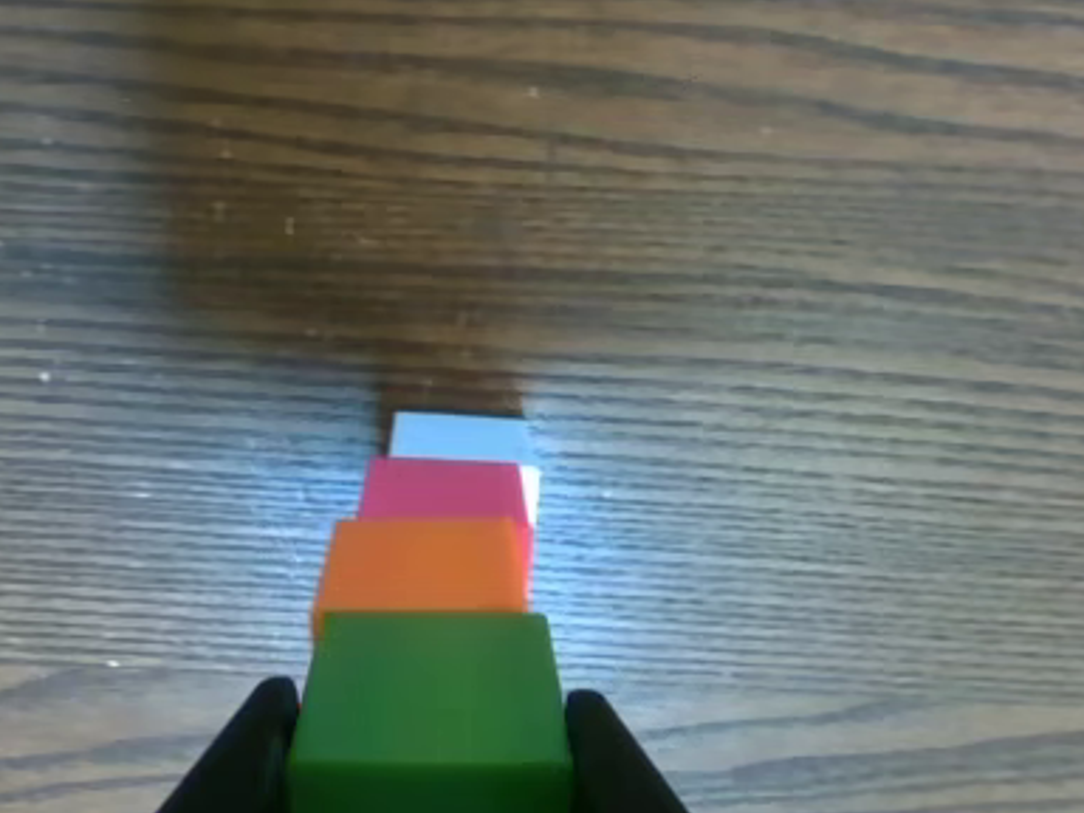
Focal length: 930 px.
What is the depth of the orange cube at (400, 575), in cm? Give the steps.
True span ≈ 2.5 cm
Edge pixels: (322, 577), (525, 573)
Span in the image = √((525 - 322)² + (577 - 573)²) = 203 px
Distance = focal length · true span / span in the image = 930 · 2.5 / 203 = 11.5 cm
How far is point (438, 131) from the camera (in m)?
0.16
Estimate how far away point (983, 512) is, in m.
0.19
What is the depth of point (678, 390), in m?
0.18
